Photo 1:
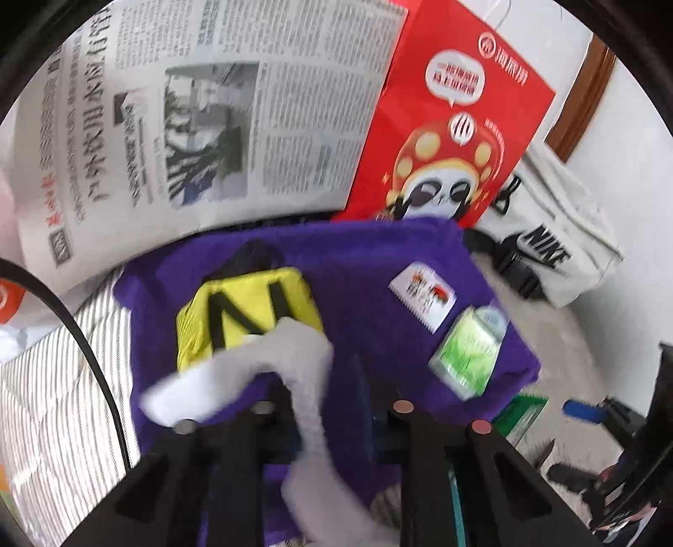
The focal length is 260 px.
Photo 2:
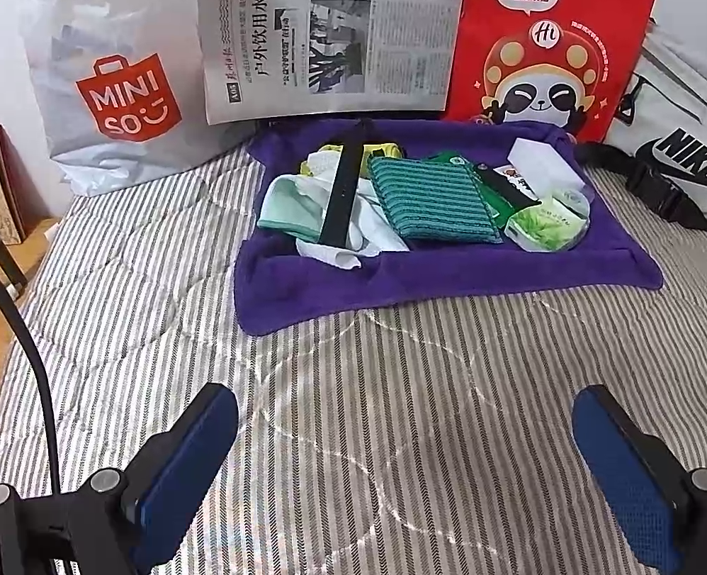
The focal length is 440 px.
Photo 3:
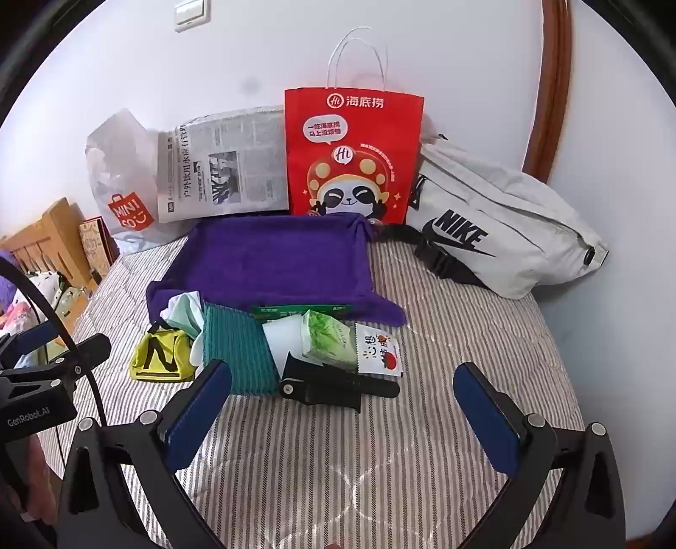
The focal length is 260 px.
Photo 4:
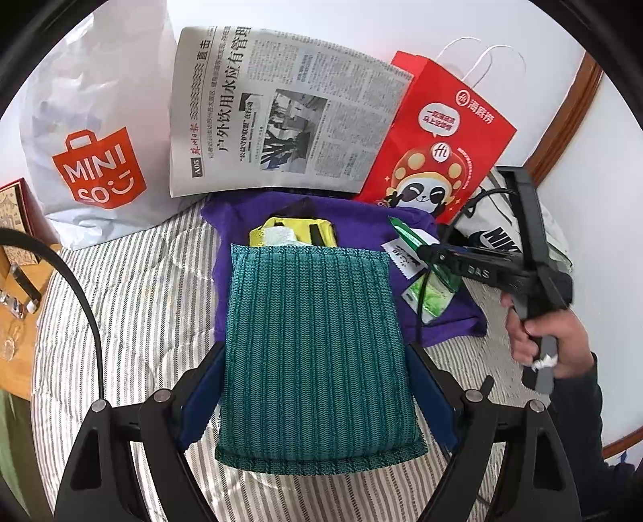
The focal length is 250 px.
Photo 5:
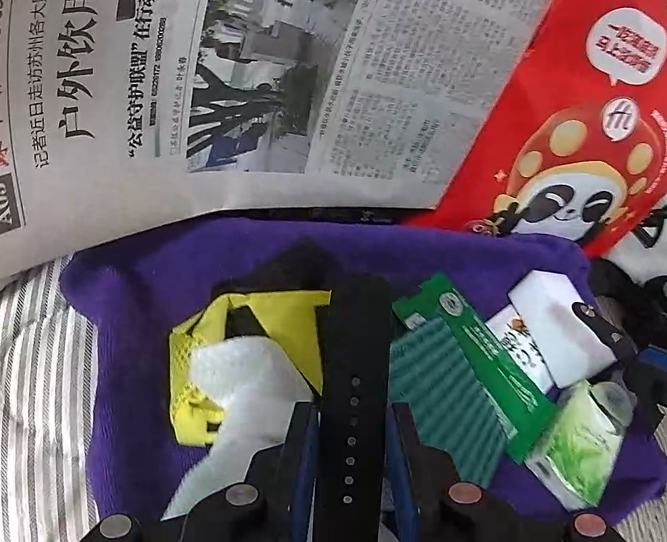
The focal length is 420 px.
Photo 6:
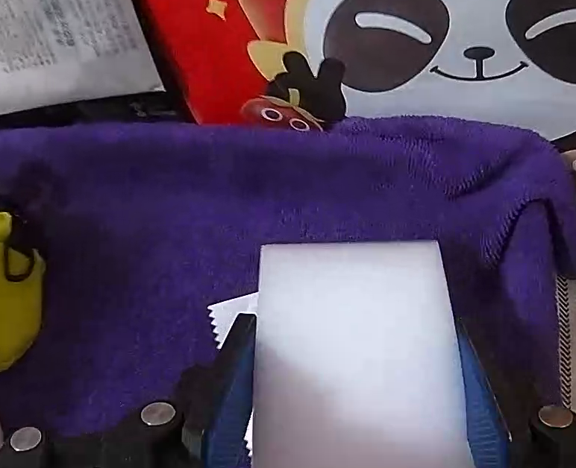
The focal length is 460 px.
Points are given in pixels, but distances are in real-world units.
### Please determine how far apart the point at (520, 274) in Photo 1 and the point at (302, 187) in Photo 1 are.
32.3 centimeters

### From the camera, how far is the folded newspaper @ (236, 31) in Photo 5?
14.5 centimeters

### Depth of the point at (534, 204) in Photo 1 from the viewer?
27.2 centimeters

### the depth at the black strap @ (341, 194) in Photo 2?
36.5 centimeters

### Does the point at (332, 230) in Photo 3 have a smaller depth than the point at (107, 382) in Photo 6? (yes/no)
No

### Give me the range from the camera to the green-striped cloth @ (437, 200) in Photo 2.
36.3 centimeters

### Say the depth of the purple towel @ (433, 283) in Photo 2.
33.0 centimeters

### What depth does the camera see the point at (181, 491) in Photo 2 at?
8.1 centimeters

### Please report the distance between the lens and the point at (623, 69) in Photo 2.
39.9 centimeters

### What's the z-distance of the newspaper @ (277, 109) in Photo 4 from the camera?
22.4 centimeters

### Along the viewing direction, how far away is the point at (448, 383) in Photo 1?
19.6 centimeters

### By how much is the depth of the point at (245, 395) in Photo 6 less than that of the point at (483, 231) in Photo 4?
29.9 centimeters

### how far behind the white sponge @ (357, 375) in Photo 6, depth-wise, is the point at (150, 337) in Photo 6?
6.5 centimeters

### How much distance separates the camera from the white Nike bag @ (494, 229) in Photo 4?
38.4 centimeters

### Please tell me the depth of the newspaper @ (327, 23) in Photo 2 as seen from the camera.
37.9 centimeters

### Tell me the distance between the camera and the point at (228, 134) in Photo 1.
13.9 centimeters

